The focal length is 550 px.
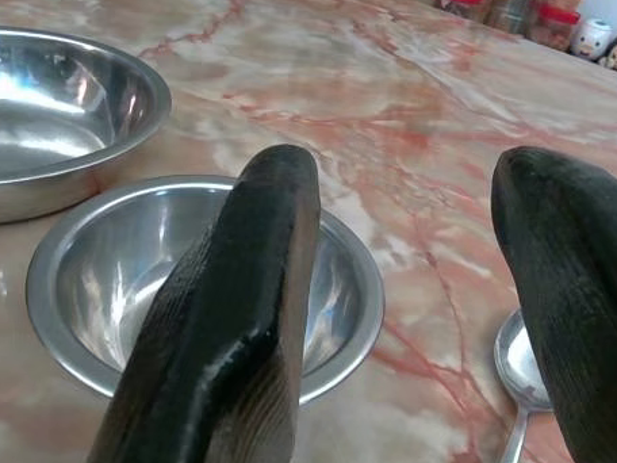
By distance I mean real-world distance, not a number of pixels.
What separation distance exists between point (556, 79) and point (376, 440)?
574 millimetres

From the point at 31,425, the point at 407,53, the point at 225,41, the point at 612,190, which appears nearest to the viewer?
the point at 612,190

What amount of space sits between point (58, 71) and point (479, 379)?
274 millimetres

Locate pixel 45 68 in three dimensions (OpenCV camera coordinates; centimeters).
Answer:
(-14.9, -9.3, 31.1)

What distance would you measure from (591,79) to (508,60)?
0.115 metres

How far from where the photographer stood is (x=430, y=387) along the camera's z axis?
0.720ft

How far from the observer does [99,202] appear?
21.0cm

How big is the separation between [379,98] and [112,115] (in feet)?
0.782

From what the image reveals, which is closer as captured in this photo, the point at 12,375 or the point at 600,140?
the point at 12,375

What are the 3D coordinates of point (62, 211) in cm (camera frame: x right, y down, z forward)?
(-11.5, -0.9, 26.0)

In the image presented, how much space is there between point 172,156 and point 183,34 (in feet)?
0.762

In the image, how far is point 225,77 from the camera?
43.4 centimetres

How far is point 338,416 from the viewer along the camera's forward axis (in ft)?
0.661

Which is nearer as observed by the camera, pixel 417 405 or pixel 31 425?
pixel 31 425

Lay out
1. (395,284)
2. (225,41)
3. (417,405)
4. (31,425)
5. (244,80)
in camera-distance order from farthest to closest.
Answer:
(225,41) → (244,80) → (395,284) → (417,405) → (31,425)

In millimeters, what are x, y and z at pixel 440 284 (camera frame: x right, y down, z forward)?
(65, 26, 272)

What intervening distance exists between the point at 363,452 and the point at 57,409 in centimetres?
10.3

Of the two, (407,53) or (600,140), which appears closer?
(600,140)

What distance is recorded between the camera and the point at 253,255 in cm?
6.4

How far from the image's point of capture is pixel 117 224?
8.41 inches

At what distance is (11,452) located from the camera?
172mm

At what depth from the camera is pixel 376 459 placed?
191 millimetres

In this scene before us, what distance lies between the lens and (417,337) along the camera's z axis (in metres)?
0.241
